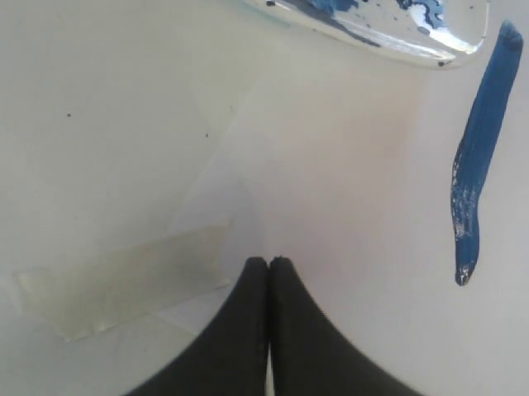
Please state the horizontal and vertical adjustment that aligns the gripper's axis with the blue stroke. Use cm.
Right 8.8 centimeters, then up 2.0 centimeters
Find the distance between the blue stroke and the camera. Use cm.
About 17.0 centimeters
